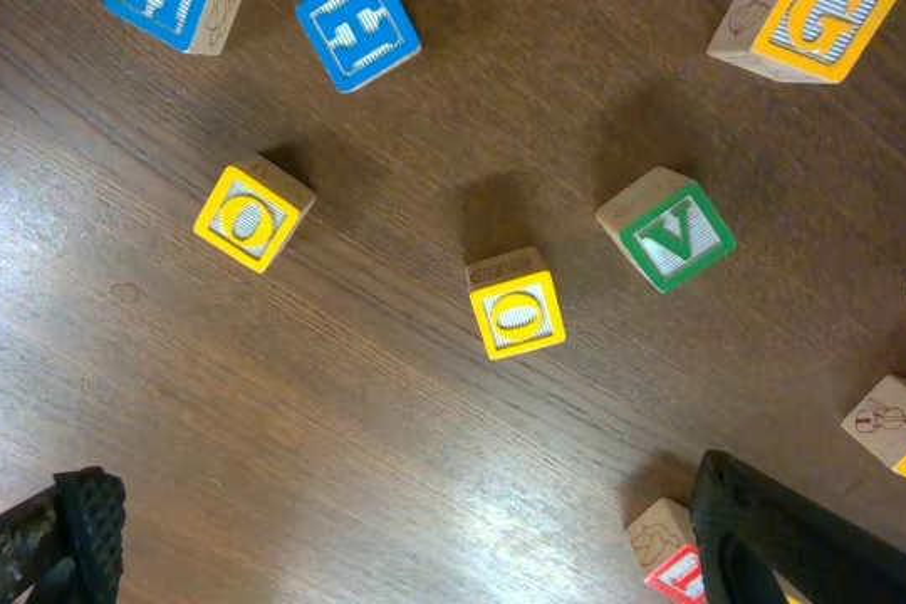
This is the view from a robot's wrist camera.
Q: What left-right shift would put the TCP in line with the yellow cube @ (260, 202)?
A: In the left-right direction, the yellow cube @ (260, 202) is displaced from the claw by 4.5 centimetres left.
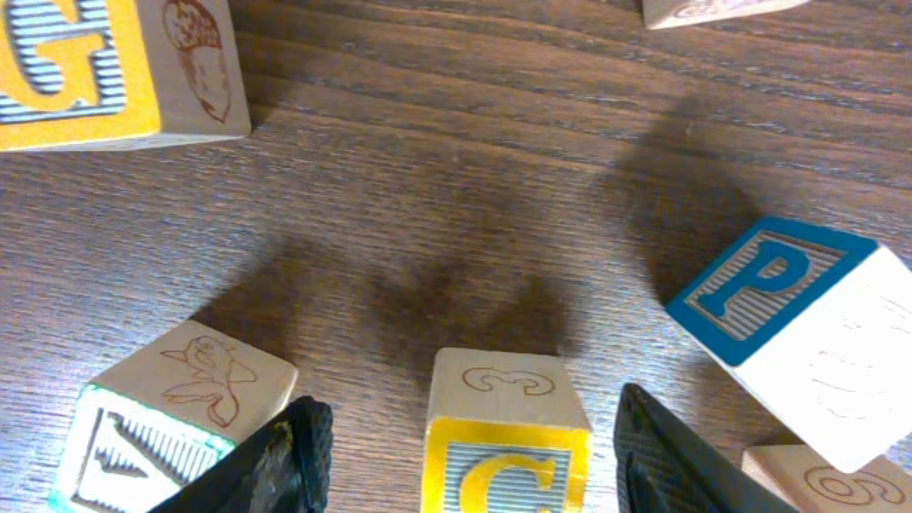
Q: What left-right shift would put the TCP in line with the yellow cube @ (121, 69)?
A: In the left-right direction, the yellow cube @ (121, 69) is displaced from the claw by 4.9 centimetres left.
